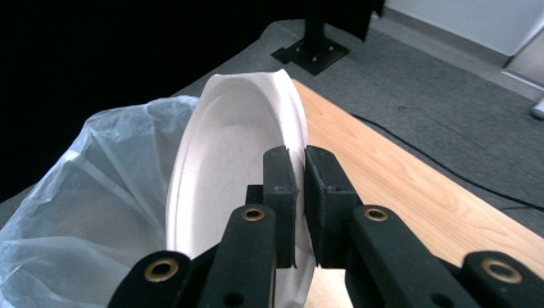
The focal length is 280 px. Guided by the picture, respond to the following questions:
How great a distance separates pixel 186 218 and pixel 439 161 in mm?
1279

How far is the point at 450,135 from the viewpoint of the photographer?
126.1 centimetres

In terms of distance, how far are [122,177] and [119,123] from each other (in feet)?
0.227

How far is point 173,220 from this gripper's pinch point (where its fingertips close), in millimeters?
117

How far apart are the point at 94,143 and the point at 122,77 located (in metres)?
1.034

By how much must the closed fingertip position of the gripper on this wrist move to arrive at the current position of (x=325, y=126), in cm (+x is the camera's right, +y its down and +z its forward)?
(10.7, -6.5, 49.1)

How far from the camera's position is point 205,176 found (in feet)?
0.648

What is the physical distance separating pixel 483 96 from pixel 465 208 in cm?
119.5

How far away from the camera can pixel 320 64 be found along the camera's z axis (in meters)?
1.607

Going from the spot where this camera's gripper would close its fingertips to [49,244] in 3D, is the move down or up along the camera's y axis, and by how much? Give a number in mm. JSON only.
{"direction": "down", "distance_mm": 80}

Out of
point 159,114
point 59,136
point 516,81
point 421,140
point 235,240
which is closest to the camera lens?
point 235,240

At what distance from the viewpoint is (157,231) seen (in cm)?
40.2

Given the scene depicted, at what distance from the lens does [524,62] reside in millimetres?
1439

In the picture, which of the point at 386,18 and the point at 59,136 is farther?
the point at 386,18

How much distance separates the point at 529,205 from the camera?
1057 millimetres

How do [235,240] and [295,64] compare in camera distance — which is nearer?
[235,240]

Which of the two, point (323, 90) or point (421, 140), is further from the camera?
point (323, 90)

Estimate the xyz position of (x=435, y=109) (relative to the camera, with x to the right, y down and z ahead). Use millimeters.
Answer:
(799, -214, 1352)

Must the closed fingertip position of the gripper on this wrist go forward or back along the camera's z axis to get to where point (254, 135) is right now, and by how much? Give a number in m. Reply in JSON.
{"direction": "forward", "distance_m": 0.059}

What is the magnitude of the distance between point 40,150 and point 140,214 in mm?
1034

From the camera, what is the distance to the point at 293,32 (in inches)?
71.48

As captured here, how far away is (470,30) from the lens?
1469mm

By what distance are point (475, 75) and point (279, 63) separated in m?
1.050

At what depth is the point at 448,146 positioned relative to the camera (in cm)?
123.1

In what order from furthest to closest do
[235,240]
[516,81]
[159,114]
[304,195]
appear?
[516,81] > [159,114] > [304,195] > [235,240]

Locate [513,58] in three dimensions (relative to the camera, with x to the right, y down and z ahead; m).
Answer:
(1.256, -0.494, 1.436)

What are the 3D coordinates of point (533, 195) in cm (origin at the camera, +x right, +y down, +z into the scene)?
(101.6, 16.4, 107.6)
